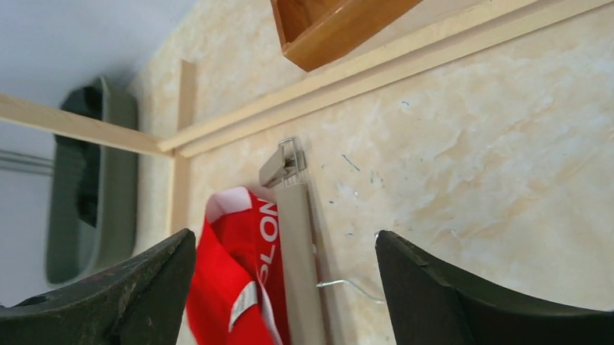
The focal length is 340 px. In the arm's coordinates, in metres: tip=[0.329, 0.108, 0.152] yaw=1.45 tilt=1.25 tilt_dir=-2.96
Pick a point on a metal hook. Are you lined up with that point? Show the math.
Metal hook: at (321, 285)
Spot straight below the gripper: (417, 254)
Gap right in the image ≈ -0.082 m
Gap up in the image ≈ -0.022 m
Image right, in the arm's axes = (cos(yaw), sin(yaw)) = (cos(1.45), sin(1.45)) = (0.121, 0.993)
Image up, in the arm's axes = (-sin(yaw), cos(yaw)) = (-0.993, 0.121)
Move = gap right × image right + gap up × image up = -0.082 × (0.121, 0.993) + (-0.022) × (-0.993, 0.121) = (0.012, -0.084) m
New position = tip + move = (0.329, 0.108) + (0.012, -0.084) = (0.341, 0.024) m
Distance to move = √(0.012² + (-0.084)²) = 0.085 m
Lined up (within 0.02 m)? 0.085 ≥ 0.02, so no
